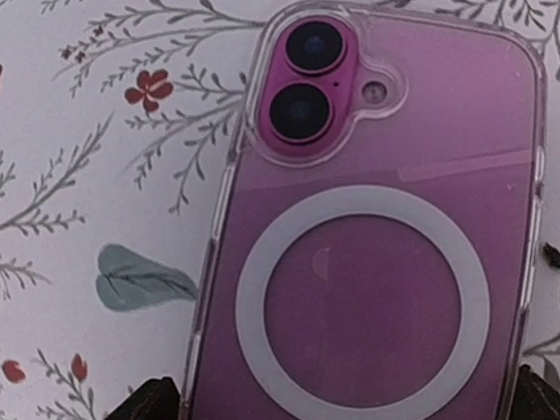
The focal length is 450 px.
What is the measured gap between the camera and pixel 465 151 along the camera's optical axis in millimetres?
103

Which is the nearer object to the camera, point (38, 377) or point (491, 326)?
point (491, 326)

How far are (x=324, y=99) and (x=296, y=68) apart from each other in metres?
0.011

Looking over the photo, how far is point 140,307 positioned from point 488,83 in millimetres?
108

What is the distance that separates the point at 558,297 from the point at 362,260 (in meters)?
0.051

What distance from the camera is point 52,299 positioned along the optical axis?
120 mm

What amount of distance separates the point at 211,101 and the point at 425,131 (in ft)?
0.187

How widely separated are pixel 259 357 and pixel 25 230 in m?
0.081

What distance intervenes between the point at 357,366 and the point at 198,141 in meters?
0.070

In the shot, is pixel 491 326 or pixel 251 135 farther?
pixel 251 135

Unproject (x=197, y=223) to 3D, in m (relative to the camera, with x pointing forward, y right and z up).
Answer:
(0.115, -0.021, -0.004)

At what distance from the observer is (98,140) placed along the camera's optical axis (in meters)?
0.124

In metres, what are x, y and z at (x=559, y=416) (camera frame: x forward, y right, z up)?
(0.066, 0.050, -0.040)

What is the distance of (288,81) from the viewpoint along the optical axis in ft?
0.358

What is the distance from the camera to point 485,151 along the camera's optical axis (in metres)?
0.102

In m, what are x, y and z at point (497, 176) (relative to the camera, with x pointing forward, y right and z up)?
(0.101, 0.053, 0.008)

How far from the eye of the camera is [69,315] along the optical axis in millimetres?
118

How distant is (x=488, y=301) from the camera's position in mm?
93

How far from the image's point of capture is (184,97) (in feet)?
0.396

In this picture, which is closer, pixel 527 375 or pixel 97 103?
pixel 527 375

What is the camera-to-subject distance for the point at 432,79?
10.6 cm
